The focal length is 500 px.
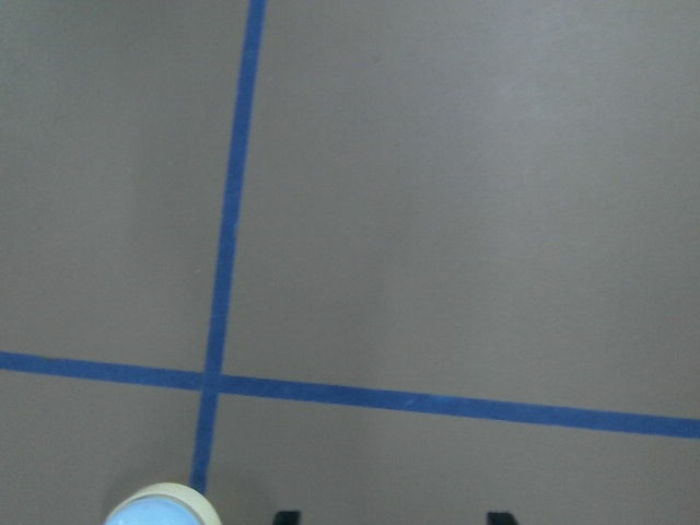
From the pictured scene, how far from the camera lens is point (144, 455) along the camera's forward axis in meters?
0.28

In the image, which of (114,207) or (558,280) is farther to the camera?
(114,207)

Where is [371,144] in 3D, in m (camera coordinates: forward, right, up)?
(0.284, 0.012, 0.065)

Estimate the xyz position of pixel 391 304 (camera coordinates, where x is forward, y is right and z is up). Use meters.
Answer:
(0.274, 0.022, -0.024)

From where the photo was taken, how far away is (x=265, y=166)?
28.7 cm

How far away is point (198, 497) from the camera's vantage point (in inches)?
10.52

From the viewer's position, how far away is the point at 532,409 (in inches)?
10.37

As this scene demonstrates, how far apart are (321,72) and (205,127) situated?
0.07m

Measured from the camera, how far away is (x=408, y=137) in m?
0.28

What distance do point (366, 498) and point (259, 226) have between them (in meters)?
0.16

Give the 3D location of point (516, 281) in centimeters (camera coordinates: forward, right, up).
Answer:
(27.0, 8.9, -1.1)

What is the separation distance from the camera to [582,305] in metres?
0.27

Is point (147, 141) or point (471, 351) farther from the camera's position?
point (147, 141)

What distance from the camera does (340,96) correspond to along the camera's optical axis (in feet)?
0.94

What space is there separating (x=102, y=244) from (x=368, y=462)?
19.2 centimetres

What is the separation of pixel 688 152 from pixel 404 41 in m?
0.17

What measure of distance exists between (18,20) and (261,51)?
0.16 m

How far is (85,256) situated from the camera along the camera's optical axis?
29.0 centimetres

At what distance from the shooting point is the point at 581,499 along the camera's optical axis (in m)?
0.26

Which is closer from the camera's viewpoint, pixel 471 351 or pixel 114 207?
pixel 471 351

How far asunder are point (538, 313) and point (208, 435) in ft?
0.62
